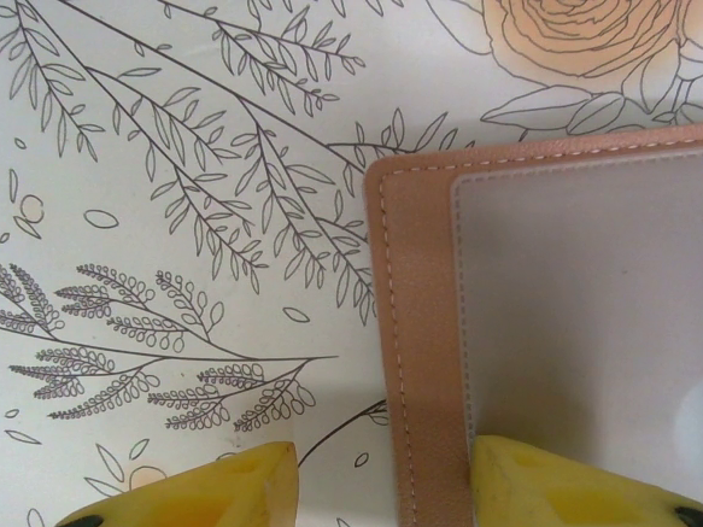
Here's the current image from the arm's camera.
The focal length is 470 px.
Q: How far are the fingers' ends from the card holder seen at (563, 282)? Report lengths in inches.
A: 1.9 in from the fingertips.
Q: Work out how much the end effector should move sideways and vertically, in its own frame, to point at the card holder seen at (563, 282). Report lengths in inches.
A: The gripper should go 1.3 in right and 1.3 in up.
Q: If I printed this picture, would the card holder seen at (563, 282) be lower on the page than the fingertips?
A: No.
